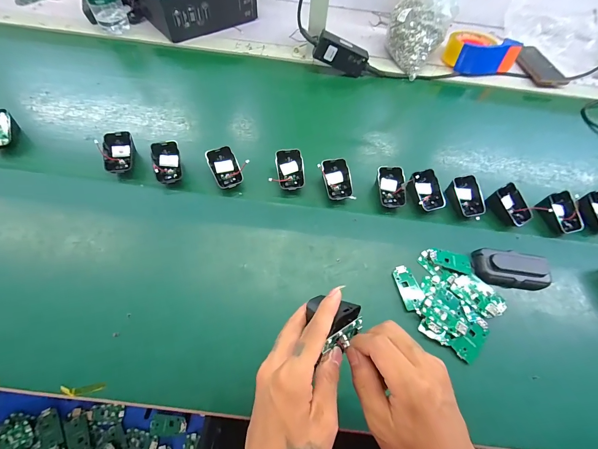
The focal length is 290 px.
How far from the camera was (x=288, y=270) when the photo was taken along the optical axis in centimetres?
43.4

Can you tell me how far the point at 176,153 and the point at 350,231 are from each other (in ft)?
1.033

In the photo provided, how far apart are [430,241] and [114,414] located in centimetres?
63.0

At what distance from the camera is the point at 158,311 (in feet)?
1.277

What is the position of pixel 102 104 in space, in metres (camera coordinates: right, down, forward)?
(-0.388, -0.236, 0.577)

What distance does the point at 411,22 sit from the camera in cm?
64.4

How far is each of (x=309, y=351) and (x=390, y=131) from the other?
2.397 feet

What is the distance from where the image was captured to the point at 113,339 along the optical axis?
37.1 cm

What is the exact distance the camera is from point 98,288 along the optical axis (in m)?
0.397

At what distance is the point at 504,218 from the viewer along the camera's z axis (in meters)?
0.488

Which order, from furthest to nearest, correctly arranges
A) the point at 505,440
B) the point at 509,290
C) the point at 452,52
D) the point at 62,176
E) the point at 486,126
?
1. the point at 486,126
2. the point at 452,52
3. the point at 62,176
4. the point at 509,290
5. the point at 505,440

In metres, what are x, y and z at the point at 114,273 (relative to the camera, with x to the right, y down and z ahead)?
(-0.257, 0.068, 0.407)

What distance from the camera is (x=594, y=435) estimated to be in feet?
1.234

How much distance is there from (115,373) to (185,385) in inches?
3.45

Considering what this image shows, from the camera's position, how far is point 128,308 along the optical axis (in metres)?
0.390

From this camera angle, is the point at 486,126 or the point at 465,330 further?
the point at 486,126

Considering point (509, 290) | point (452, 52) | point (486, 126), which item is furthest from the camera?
point (486, 126)

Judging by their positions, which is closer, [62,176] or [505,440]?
[505,440]

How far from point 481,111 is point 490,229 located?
449 millimetres

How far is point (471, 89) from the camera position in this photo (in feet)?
2.456

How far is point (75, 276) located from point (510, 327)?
0.612 metres

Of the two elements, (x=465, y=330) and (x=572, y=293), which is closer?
(x=465, y=330)

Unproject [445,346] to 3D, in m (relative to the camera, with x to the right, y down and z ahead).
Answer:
(0.196, 0.163, 0.392)
